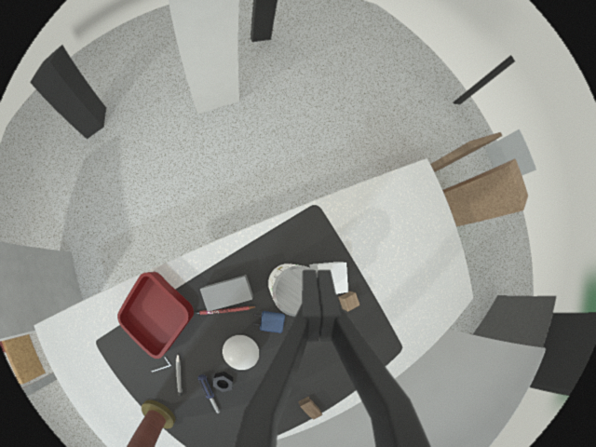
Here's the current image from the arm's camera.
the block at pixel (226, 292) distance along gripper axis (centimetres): 15
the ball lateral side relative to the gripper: left
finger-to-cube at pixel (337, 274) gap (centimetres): 23
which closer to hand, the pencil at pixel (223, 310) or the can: can
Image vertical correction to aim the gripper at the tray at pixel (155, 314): down
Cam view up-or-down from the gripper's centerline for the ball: down
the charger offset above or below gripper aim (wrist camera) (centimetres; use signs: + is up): -21
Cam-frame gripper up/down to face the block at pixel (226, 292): down
